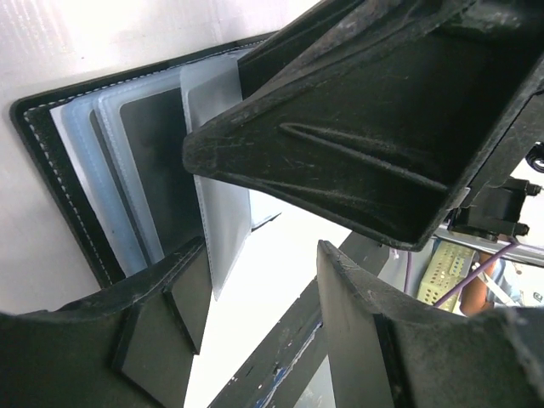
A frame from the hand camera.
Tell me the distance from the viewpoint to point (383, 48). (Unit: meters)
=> Around 0.077 m.
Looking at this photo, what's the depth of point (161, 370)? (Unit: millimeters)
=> Around 80 mm.
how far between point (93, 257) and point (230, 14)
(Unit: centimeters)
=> Around 12.2 cm.
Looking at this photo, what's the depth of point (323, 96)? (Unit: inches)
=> Around 3.5 in.
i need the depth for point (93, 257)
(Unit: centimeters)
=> Around 12.8 cm.
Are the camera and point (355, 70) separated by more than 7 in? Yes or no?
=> No.
